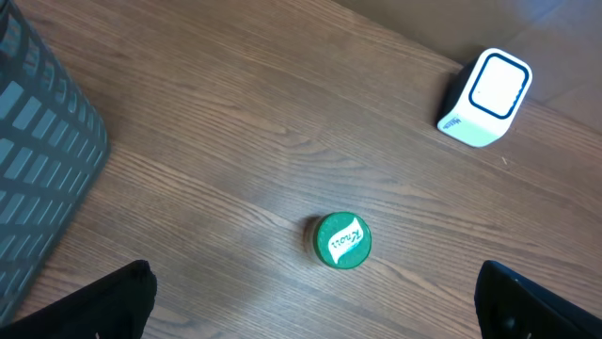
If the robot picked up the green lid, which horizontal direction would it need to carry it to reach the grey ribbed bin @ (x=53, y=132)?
left

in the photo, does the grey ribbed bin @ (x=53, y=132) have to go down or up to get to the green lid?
down

